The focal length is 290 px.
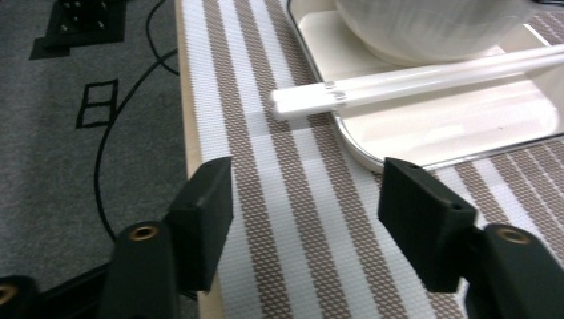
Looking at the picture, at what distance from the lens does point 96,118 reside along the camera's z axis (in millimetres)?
975

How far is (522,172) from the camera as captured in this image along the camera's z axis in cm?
15.3

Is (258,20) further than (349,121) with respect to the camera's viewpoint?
Yes

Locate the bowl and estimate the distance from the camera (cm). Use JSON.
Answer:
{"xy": [427, 27], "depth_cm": 13.0}

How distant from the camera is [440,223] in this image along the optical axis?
69 mm

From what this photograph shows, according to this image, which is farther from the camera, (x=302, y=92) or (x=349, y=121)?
(x=349, y=121)

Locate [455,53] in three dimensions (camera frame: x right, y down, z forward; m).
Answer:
(0.087, -0.054, 0.145)

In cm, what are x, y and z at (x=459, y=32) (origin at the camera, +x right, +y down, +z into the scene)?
(8.0, -5.8, 13.0)

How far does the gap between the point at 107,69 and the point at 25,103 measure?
0.941 ft

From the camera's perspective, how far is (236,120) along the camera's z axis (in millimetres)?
159

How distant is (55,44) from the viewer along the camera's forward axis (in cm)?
114.0

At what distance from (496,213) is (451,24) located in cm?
9.2

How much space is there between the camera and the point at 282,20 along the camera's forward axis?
0.20 metres

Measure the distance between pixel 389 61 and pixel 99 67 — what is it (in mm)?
1231

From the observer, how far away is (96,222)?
80.1cm

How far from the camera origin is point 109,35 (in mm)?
1176

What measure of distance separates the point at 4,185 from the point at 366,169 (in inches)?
44.15

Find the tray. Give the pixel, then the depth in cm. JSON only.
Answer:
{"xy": [454, 126], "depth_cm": 16.4}

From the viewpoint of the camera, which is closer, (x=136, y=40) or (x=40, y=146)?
(x=40, y=146)
